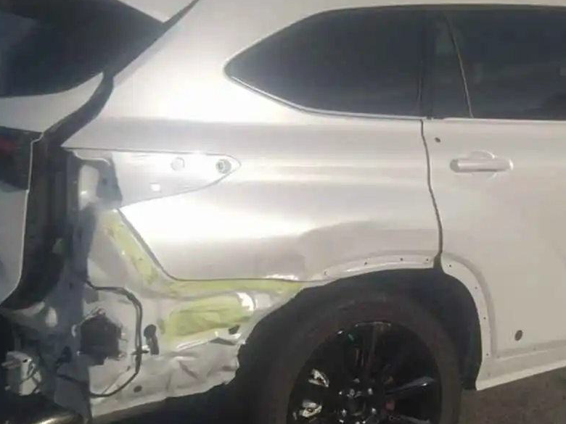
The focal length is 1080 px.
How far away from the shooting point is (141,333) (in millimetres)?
3169

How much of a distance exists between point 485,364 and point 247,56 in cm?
144

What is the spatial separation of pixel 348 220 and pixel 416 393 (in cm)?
72

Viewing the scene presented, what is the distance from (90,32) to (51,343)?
1.00m

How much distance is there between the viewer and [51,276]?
325cm

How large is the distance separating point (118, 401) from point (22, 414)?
36 centimetres

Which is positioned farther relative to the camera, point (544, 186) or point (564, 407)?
point (564, 407)

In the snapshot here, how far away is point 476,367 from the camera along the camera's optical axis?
3.93 m

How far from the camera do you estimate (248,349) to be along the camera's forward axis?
3405 mm

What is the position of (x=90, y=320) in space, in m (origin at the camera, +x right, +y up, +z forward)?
(-0.55, -0.31, 3.15)

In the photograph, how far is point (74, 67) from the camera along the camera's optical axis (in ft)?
11.2

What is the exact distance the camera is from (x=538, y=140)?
12.8ft

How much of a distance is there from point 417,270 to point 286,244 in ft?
1.81

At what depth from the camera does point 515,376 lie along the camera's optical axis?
406cm

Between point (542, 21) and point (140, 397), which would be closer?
point (140, 397)

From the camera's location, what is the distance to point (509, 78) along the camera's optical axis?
3.96m

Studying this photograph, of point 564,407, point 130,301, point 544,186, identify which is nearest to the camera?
point 130,301

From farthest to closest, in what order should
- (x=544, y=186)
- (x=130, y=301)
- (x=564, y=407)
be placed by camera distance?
1. (x=564, y=407)
2. (x=544, y=186)
3. (x=130, y=301)

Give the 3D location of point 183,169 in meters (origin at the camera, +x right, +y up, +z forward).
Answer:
(-0.29, 0.13, 3.19)

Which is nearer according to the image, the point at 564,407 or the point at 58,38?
the point at 58,38

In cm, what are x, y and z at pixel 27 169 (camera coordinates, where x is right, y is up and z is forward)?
(-75, 12, 321)

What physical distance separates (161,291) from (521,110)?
1578 millimetres

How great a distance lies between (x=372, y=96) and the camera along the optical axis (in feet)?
12.0
